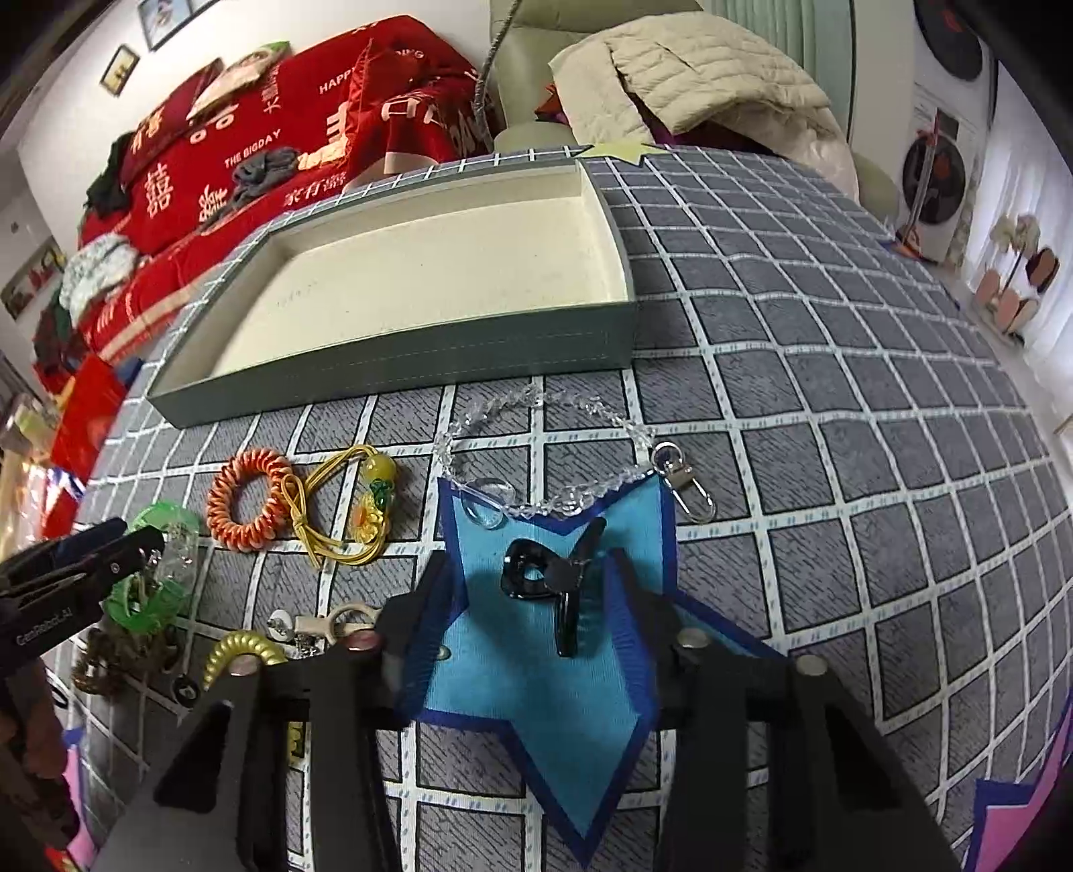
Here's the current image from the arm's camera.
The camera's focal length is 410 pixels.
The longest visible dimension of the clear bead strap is 86 mm.
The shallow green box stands 35 mm high.
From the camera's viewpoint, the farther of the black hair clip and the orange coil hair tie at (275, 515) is the orange coil hair tie.
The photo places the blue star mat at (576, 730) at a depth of 102 mm.
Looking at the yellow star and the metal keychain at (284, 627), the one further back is the yellow star.
